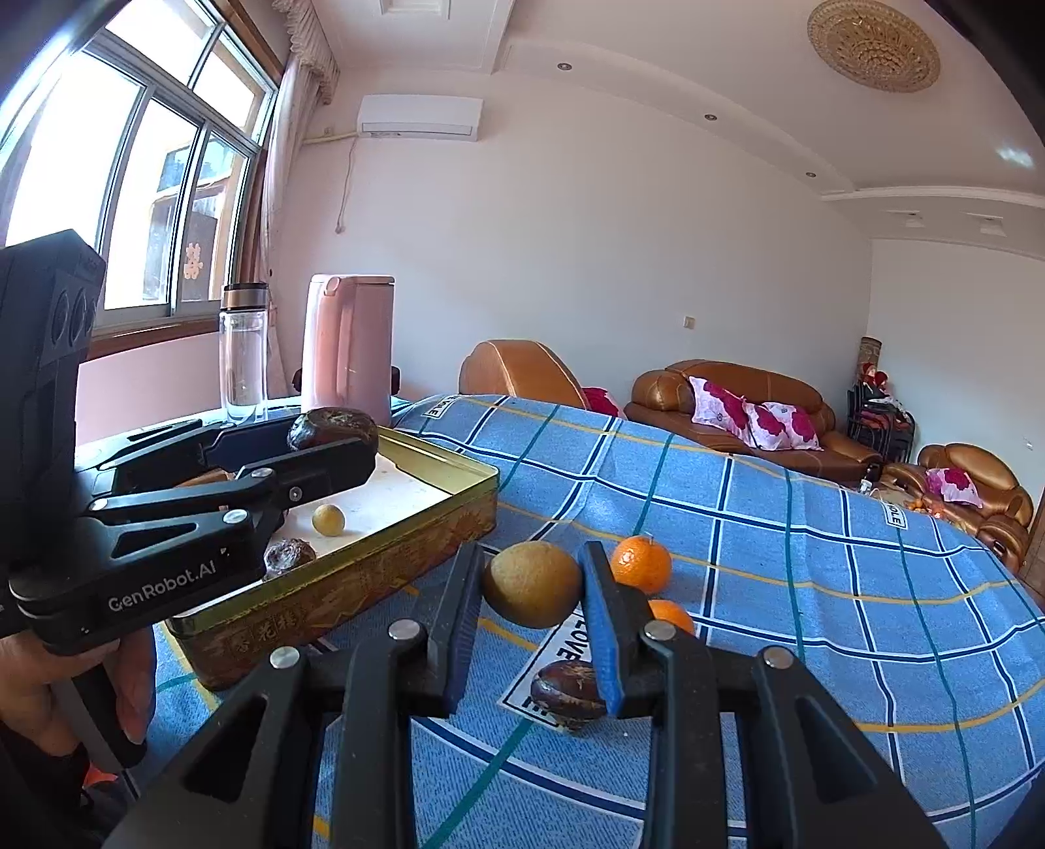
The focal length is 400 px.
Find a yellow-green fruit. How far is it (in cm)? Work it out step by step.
Position in the image: (531, 582)
Edges: (491, 559), (574, 607)
Size in pixels = sqrt((574 - 491)**2 + (607 - 559)**2) = 96 px
Actual size ~ 2.6 cm
Depth = focal length * actual size / size in pixels = 400 * 2.6 / 96 = 10.8 cm
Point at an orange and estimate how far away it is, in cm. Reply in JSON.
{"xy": [640, 561], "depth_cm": 26.8}
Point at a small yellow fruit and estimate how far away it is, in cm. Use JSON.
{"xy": [328, 520], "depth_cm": 28.4}
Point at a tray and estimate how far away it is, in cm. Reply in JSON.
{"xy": [226, 635], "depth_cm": 14.1}
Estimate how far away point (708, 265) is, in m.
2.610
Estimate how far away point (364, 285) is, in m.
0.443
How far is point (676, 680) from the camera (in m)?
0.061
